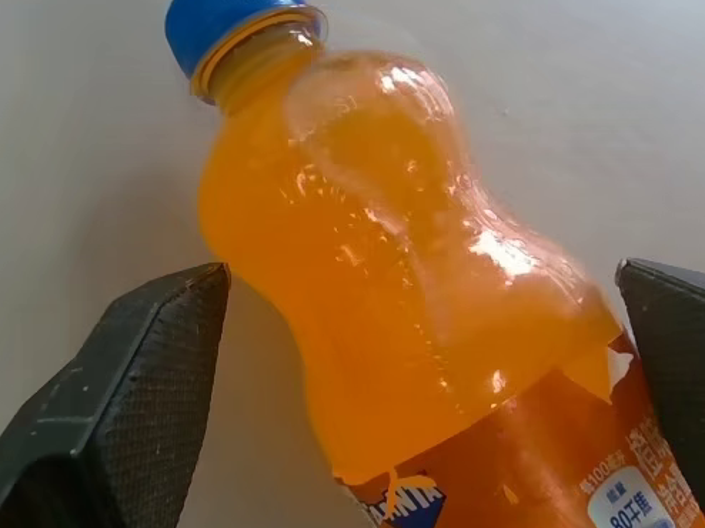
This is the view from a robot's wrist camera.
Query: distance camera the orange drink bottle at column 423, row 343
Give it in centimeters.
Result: From the viewpoint of this photo, the orange drink bottle at column 423, row 343 is 8.5 cm away.
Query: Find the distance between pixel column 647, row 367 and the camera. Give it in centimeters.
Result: Along the camera's viewing axis, pixel column 647, row 367 is 8.8 cm out.
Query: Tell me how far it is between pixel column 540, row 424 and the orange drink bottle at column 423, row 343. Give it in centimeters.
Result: The distance separating pixel column 540, row 424 and the orange drink bottle at column 423, row 343 is roughly 2.2 cm.
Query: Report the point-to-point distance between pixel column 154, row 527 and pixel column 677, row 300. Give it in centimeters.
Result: Pixel column 677, row 300 lies at a distance from pixel column 154, row 527 of about 7.6 cm.
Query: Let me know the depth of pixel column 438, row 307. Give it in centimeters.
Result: Seen from the camera, pixel column 438, row 307 lies at a depth of 8.6 cm.
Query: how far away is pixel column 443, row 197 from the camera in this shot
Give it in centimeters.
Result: The camera is separated from pixel column 443, row 197 by 9.3 cm.
